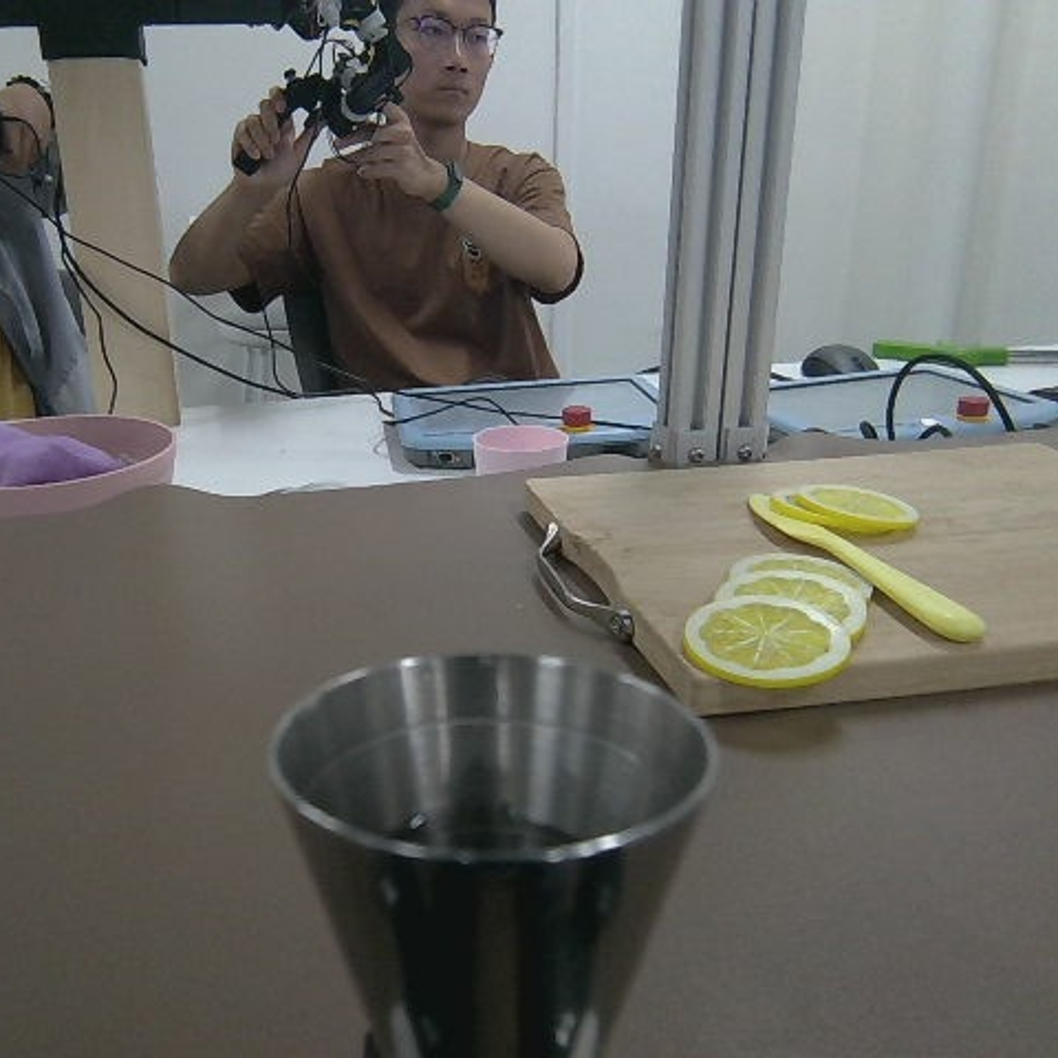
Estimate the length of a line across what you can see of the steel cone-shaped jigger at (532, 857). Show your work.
Actual size ≈ 5.8 cm
Endpoints: (305, 857), (677, 857)
Size in pixels = 677 − 305 = 372 px
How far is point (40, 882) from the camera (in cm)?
30.2
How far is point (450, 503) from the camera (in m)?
0.604
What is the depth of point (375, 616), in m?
0.463
